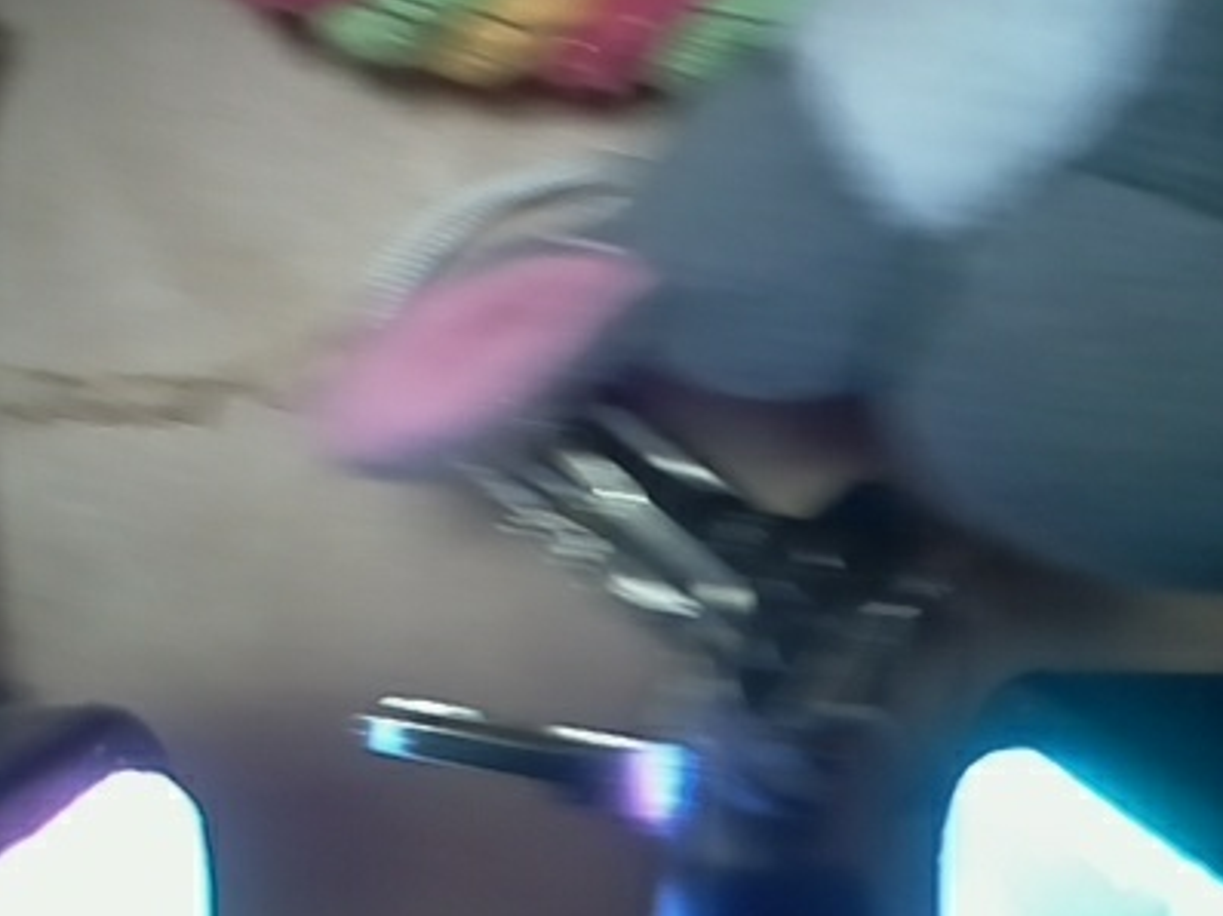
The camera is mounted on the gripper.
From this photo, how wide is the pink ear located at <487, 342>? I need it in centimetres.
1.1 cm
Estimate the camera's range to the pink ear located at <487, 342>. I need it in centimetres.
7.1 cm
Give the true size of the pink ear located at <487, 342> along its longest axis. I need it in centimetres.
2.5 cm
